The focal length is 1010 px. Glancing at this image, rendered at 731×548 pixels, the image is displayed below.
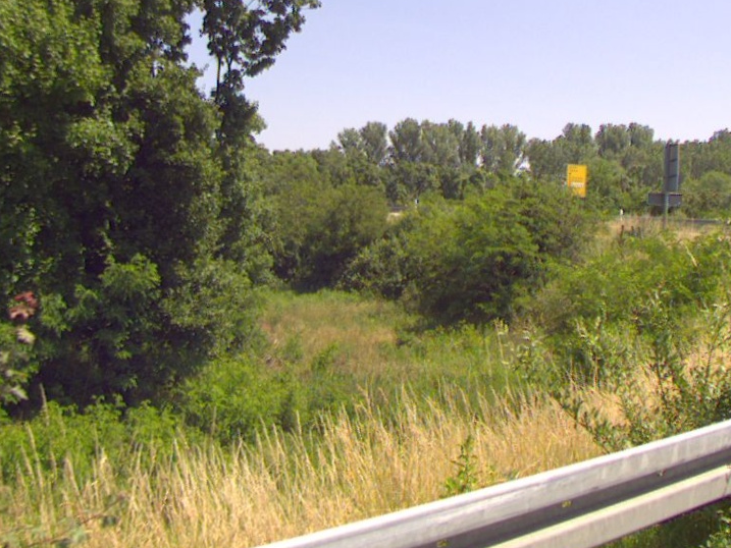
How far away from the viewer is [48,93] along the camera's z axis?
22038mm

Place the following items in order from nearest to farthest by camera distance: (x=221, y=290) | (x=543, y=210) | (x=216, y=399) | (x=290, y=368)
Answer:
(x=216, y=399), (x=221, y=290), (x=290, y=368), (x=543, y=210)

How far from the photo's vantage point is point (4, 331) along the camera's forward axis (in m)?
22.7

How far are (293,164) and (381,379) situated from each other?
40.4 m

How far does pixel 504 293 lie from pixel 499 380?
47.1 ft

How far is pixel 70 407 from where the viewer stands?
73.4 ft

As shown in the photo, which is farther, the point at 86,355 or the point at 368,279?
the point at 368,279

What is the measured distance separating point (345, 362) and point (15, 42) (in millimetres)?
20044

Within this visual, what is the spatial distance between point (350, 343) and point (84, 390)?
17245 mm

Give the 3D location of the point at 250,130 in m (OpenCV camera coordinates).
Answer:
(-5.67, -6.73, 48.96)

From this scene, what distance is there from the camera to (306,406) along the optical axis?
26.8 metres

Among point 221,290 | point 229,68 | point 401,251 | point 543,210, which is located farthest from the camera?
point 401,251

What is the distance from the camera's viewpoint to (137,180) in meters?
25.5

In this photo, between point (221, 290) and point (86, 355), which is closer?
point (221, 290)

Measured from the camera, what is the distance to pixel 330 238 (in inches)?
2509

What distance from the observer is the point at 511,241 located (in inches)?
1803

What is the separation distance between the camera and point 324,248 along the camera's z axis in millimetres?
62540

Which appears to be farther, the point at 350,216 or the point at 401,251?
the point at 350,216

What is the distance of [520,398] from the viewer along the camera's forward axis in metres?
27.9

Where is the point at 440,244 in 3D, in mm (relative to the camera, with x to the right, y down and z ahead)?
(3423, -1307, 46739)

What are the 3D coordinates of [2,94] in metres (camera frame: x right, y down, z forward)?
(-7.99, -3.81, 21.65)

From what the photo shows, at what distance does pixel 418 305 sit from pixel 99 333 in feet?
107

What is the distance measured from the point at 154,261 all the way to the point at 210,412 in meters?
4.10
